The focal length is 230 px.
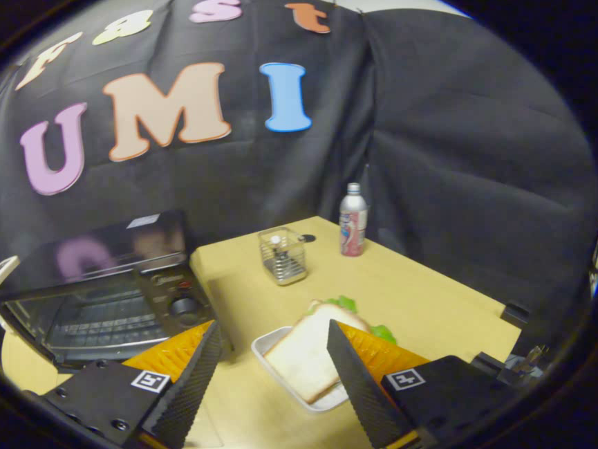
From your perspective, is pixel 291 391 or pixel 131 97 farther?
pixel 131 97

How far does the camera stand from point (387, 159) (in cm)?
86.2

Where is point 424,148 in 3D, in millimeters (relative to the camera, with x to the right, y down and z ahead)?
(472, -327, 706)

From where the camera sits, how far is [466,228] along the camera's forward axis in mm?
654

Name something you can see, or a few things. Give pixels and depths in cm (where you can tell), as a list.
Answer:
- oven (101, 302)
- sandwich (309, 354): 20.2 cm
- table (426, 302): 34.9 cm

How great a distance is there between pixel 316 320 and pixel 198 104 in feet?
2.192

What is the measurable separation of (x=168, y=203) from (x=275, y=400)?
61.1 cm

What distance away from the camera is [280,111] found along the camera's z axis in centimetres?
65.2

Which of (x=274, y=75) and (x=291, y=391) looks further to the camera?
(x=274, y=75)

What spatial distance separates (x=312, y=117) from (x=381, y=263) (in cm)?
59.3

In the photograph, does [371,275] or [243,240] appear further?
[243,240]

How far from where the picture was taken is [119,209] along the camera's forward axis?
1.641 ft

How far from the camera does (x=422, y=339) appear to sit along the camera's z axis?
0.882 feet

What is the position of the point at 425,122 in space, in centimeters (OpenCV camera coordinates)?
(47.1, -43.2, 65.6)

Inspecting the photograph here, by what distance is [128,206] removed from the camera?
1.686 feet

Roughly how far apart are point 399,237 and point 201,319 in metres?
0.923

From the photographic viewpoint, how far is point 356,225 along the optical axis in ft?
1.665

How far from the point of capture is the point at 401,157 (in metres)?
0.805
